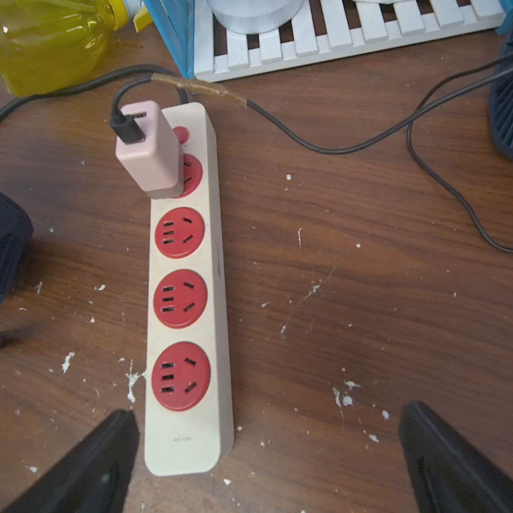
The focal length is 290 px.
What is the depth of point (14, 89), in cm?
27.2
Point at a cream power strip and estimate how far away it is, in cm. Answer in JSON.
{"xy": [190, 423], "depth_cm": 15.8}
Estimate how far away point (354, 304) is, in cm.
20.0
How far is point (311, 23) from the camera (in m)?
0.263
